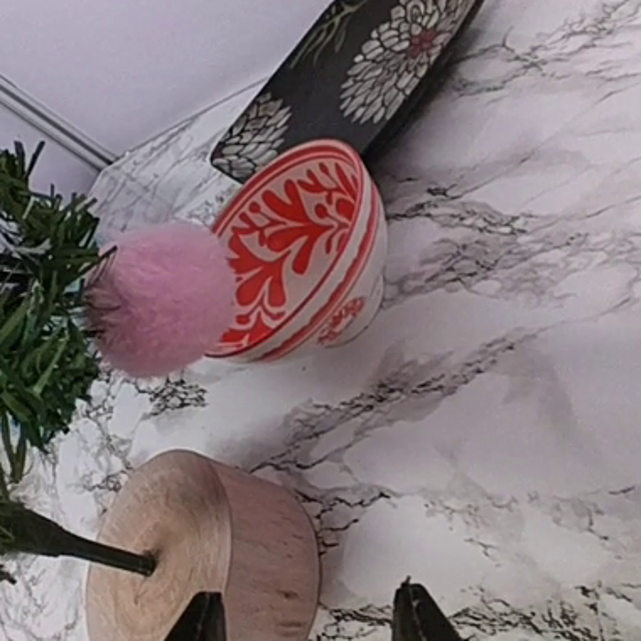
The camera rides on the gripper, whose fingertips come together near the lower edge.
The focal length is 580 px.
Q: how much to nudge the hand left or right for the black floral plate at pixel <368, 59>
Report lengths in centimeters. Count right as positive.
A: +4.8
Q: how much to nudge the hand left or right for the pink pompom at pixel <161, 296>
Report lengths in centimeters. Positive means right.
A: -4.9
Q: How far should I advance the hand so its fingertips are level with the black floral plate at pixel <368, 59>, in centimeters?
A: 37.0
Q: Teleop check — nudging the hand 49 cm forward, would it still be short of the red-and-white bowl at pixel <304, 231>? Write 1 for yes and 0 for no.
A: 0
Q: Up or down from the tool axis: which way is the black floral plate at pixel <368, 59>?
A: up
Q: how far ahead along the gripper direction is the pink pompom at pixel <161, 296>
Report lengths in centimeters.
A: 11.6
